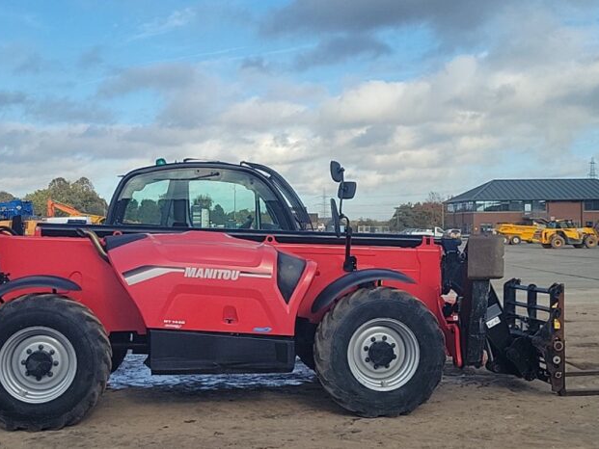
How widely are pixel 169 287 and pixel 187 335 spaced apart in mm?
416

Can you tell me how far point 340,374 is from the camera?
223 inches

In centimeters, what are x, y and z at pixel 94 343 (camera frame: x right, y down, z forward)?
(-153, 89, 542)

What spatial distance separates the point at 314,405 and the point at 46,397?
218 cm

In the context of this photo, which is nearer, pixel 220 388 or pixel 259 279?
pixel 259 279

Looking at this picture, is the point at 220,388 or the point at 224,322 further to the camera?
the point at 220,388

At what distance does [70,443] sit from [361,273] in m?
2.53

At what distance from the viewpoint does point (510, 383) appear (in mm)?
6952

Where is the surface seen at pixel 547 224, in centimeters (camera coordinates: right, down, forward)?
(1846, 4, 5428)

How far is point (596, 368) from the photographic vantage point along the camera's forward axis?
7.83m

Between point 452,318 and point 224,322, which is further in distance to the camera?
point 452,318

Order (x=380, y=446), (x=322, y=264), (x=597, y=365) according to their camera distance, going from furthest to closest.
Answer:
(x=597, y=365)
(x=322, y=264)
(x=380, y=446)

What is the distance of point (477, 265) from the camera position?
618 centimetres

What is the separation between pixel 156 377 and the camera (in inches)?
293

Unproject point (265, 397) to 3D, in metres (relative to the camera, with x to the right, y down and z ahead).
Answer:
(-0.30, 1.56, 6.54)

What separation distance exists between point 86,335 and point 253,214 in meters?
2.33

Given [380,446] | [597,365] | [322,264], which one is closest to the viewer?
[380,446]

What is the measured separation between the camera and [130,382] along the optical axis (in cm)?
720

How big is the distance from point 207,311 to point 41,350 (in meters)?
1.26

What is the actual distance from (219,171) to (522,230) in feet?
179

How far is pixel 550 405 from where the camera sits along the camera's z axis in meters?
6.14

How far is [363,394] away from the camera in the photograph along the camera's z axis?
568cm

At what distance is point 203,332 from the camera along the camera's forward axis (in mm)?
5615
